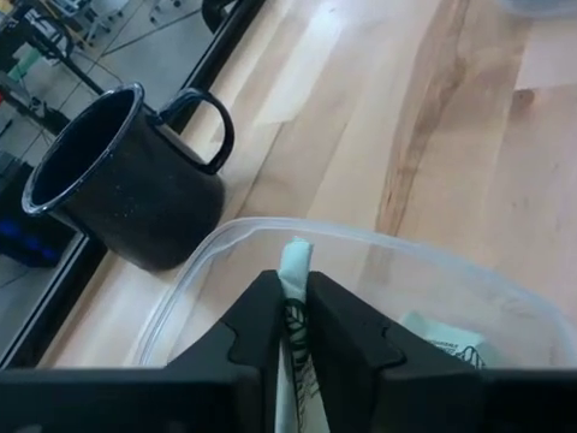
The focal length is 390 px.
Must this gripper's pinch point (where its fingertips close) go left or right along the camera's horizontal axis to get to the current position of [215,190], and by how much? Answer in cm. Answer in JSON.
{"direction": "left", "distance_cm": 5.1}

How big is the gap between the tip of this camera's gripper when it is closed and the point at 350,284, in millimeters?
78

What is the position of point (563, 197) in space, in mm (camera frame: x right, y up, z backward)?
(104, 7, -157)

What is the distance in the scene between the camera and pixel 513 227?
0.159 meters

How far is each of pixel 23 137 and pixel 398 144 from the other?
13.029 ft

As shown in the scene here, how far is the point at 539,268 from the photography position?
0.481 ft

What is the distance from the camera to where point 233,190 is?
0.271 meters

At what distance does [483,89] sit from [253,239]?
146mm

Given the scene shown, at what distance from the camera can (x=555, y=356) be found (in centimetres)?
13.0

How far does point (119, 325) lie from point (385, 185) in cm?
19.2

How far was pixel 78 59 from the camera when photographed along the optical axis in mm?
3505

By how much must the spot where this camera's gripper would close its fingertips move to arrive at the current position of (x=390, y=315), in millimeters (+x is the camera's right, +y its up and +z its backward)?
(41, -21, -54)

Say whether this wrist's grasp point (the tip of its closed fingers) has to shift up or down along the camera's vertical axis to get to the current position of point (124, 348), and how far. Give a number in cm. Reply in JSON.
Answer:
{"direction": "down", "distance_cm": 6.4}

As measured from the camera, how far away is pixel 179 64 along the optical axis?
2944 mm

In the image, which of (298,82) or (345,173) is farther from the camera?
(298,82)

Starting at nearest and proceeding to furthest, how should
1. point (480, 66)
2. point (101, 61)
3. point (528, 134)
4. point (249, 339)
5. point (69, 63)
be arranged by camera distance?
point (249, 339), point (528, 134), point (480, 66), point (69, 63), point (101, 61)

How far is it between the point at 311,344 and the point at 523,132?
14.6 centimetres

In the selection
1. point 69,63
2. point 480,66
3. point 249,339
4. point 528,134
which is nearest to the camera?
point 249,339

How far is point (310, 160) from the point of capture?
0.246 m

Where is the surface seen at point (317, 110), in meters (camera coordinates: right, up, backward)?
(0.020, 0.073, -0.271)

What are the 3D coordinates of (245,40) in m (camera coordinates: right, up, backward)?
(-0.046, 0.186, -0.409)

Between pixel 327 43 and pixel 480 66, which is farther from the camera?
pixel 327 43

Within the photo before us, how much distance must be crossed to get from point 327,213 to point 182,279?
0.104m

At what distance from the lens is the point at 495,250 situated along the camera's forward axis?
0.157 meters

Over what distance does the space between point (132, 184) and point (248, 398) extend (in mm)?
189

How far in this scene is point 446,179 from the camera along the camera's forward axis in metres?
0.187

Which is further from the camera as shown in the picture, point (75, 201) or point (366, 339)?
point (75, 201)
